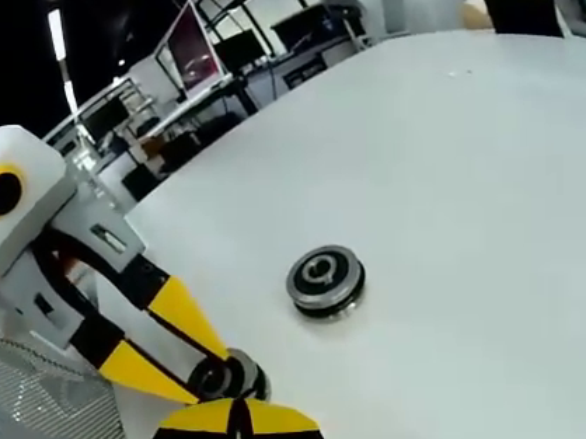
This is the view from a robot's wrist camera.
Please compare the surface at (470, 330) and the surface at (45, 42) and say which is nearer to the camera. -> The surface at (470, 330) is closest.
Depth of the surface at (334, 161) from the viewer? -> The surface at (334, 161) sits about 0.305m away.
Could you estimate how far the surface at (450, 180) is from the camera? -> It's about 0.203m away.
